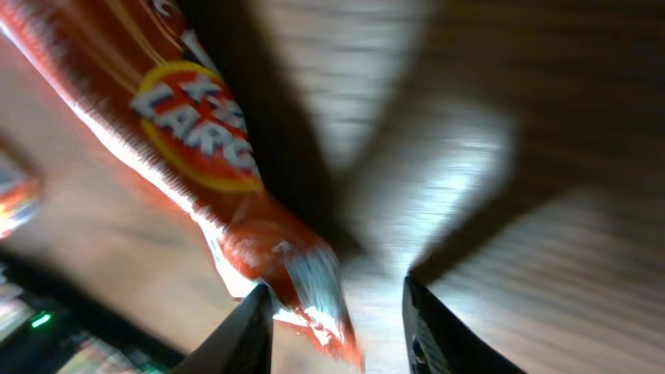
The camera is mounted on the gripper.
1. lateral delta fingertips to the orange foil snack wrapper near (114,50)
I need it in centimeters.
left 4.7 cm
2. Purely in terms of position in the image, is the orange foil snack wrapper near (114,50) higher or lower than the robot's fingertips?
higher
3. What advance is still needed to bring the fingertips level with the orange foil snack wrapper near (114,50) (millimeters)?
6 mm
